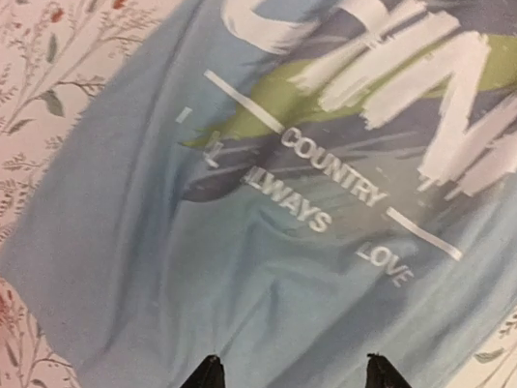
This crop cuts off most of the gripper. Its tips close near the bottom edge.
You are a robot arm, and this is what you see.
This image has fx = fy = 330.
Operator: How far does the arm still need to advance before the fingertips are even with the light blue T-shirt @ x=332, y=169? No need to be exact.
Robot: 12 cm
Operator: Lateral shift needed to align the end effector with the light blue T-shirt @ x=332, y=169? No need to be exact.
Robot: 2 cm right
